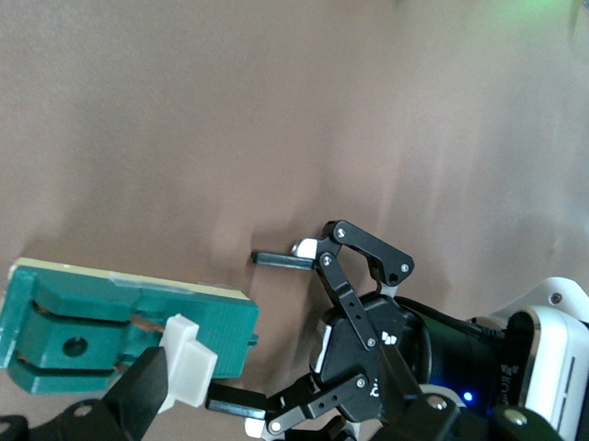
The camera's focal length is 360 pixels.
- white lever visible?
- yes
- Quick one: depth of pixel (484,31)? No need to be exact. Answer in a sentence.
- Along the camera's viewing axis, pixel (484,31) is 32cm out.
